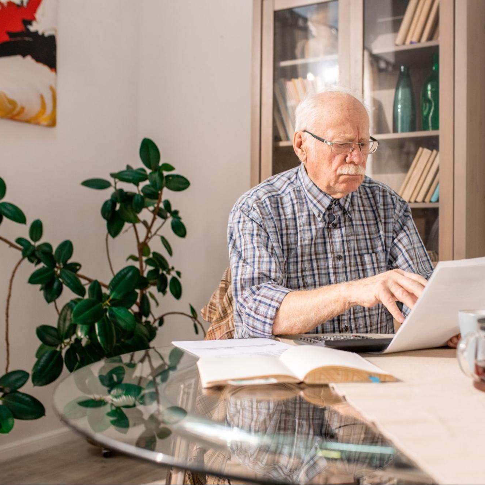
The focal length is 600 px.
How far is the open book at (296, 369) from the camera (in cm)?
86.7
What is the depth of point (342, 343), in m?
1.106
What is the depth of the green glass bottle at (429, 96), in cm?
219.5
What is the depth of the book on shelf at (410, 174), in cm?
227.0
